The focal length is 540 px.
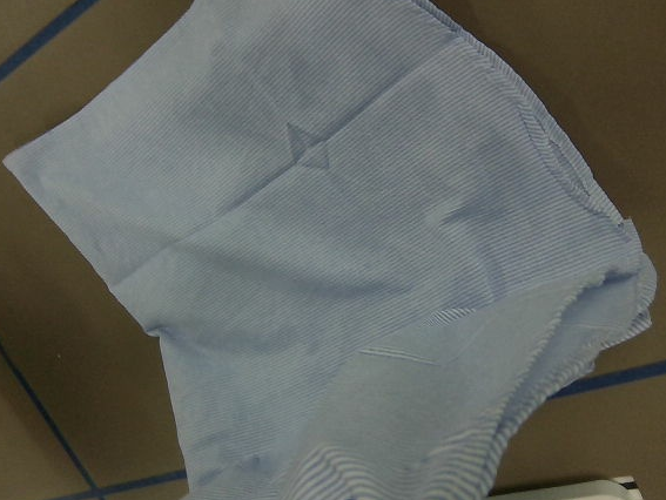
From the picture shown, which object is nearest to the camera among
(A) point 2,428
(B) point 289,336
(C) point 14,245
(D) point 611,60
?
(D) point 611,60

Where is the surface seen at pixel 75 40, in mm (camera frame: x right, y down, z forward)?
(-187, -152, 390)

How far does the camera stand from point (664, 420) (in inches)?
14.39

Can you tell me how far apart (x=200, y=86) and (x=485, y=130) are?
0.597ft

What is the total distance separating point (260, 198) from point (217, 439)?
20.0 centimetres

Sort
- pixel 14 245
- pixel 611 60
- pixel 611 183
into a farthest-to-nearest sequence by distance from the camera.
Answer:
pixel 14 245
pixel 611 183
pixel 611 60

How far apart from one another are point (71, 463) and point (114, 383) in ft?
0.452

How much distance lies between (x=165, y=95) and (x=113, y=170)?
0.241ft

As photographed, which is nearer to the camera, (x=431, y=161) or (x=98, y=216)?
(x=431, y=161)

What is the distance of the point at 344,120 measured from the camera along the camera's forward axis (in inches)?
13.01

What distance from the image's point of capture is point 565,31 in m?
0.296

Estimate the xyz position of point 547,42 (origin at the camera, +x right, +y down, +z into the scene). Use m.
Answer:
(0.119, -0.115, 0.300)

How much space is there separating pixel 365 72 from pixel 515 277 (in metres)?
0.148

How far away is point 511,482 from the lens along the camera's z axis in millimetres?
416

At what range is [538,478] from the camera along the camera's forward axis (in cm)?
40.8

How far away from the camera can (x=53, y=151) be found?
410 mm

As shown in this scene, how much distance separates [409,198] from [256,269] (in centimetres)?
11.9

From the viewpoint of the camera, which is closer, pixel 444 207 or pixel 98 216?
pixel 444 207

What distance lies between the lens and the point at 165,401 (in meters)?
0.497

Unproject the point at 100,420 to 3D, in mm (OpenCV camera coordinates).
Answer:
(-229, 169, 536)

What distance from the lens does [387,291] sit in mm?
352

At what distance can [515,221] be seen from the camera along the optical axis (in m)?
0.320
